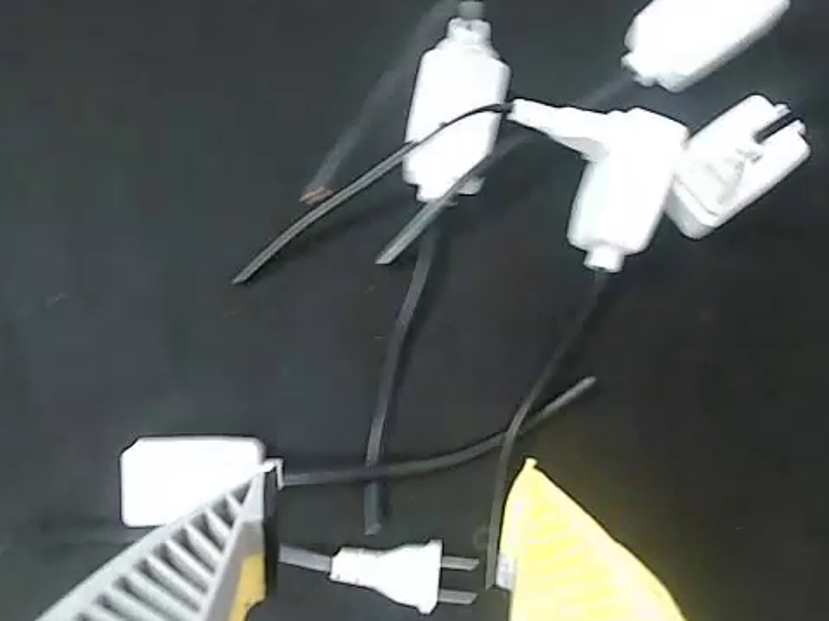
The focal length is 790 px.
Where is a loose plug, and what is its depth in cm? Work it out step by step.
Position in the image: (385, 571)
Endpoints: (401, 546), (407, 603)
Span in pixels = sqrt((407 - 401)^2 + (603 - 546)^2) = 57 px
True span: about 2.1 cm
Depth = focal length * true span / span in pixels = 790 * 2.1 / 57 = 29.1 cm
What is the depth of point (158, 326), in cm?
32.6
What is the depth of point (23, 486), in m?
0.324
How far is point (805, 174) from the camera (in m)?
0.312
